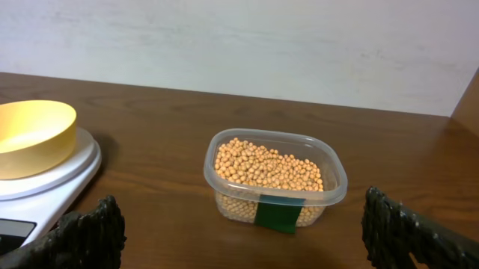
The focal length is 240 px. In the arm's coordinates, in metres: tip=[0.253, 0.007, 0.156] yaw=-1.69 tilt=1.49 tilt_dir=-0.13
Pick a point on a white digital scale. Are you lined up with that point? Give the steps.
White digital scale: pixel (37, 196)
Going straight down, the gripper lands: below the image
Gap right in the image ≈ -0.212 m
Gap up in the image ≈ 0.132 m
Image right, in the arm's axes = (cos(yaw), sin(yaw)) = (cos(-1.69), sin(-1.69)) = (-0.119, -0.993)
Image up, in the arm's axes = (-sin(yaw), cos(yaw)) = (0.993, -0.119)
Move = gap right × image right + gap up × image up = -0.212 × (-0.119, -0.993) + 0.132 × (0.993, -0.119) = (0.156, 0.195) m
Target = tip + move = (0.253, 0.007) + (0.156, 0.195) = (0.409, 0.202) m
Length of the move = √(0.156² + 0.195²) = 0.250 m
Lined up (within 0.02 m)? 0.250 ≥ 0.02, so no
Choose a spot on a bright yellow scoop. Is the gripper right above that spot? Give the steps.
Bright yellow scoop: pixel (37, 120)
Going straight down, the gripper lands: below the image
Gap right in the image ≈ -0.266 m
Gap up in the image ≈ 0.224 m
Image right, in the arm's axes = (cos(yaw), sin(yaw)) = (cos(-1.69), sin(-1.69)) = (-0.119, -0.993)
Image up, in the arm's axes = (-sin(yaw), cos(yaw)) = (0.993, -0.119)
Move = gap right × image right + gap up × image up = -0.266 × (-0.119, -0.993) + 0.224 × (0.993, -0.119) = (0.254, 0.237) m
Target = tip + move = (0.253, 0.007) + (0.254, 0.237) = (0.507, 0.244) m
Length of the move = √(0.254² + 0.237²) = 0.347 m
Lined up (within 0.02 m)? 0.347 ≥ 0.02, so no
